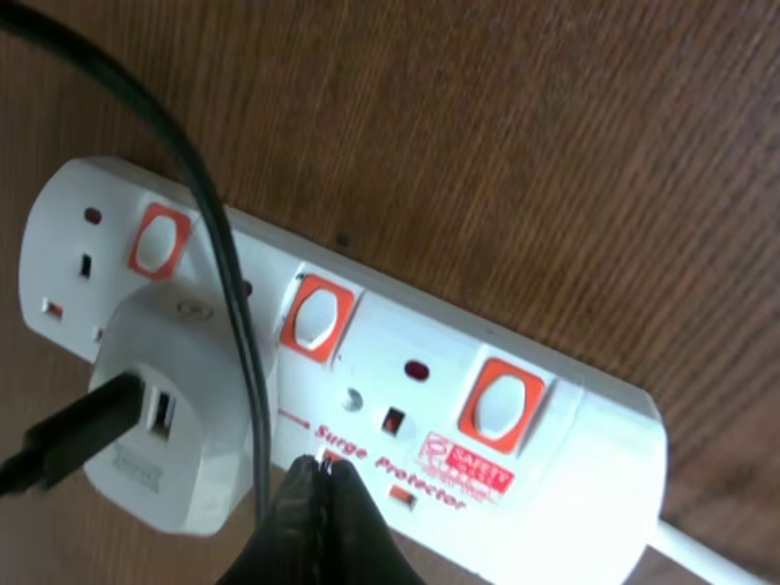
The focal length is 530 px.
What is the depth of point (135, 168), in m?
0.178
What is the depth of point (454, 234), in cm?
15.2
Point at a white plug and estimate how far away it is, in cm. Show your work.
Location: (173, 472)
Opposite edges: (164, 530), (181, 287)
Apparent size = √((181 - 164)² + (530 - 287)²) = 244 px
Actual size ≈ 6.7 cm
Distance = focal length × actual size / apparent size = 530 × 6.7 / 244 = 14.6 cm
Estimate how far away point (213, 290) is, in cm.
15.0
